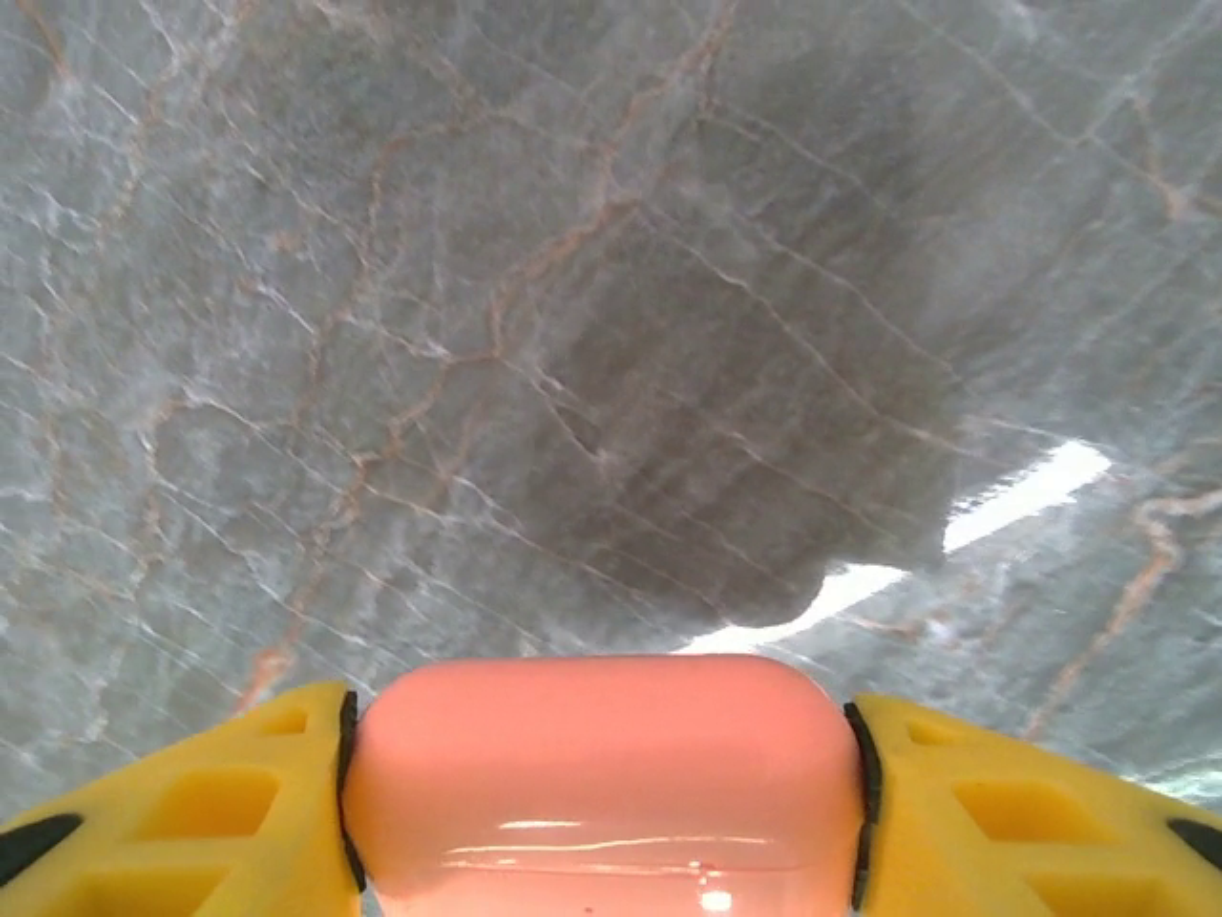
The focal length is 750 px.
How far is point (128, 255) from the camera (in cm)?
12.5
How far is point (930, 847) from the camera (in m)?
0.06
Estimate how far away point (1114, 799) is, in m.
0.07
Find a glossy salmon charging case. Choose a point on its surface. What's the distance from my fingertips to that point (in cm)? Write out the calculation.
Where the fingertips would meet: pixel (621, 733), depth: about 9.3 cm
Glossy salmon charging case: pixel (652, 784), depth: about 6.9 cm
Ahead = object depth - fingertip depth = 6.9 - 9.3 = -2.4 cm
Right of the fingertips: about 0.3 cm
Down from the fingertips: about -0.5 cm
Straight-line distance = sqrt(ahead^2 + right^2 + down^2) = sqrt((-2.4)^2 + 0.3^2 + (-0.5)^2) = 2.5 cm
